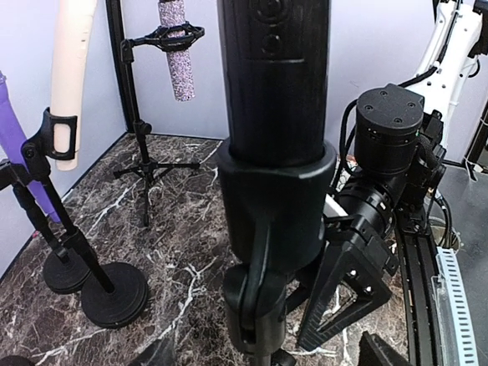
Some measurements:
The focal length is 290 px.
Q: If you cut the picture in two and binned the half with the microphone @ (13, 139), which half, right or left, did you bin?
A: Left
Q: Pulled directly away from the camera, would the microphone @ (13, 139) lead the way ahead of the mic @ (75, 18)?
A: Yes
Q: Moving straight from the camera at a steady speed, which of the microphone @ (13, 139) or the mic @ (75, 18) would be reached later?
A: The microphone
Q: Is the claim 'the mic @ (75, 18) is not on the right side of the photo' correct?
A: Yes
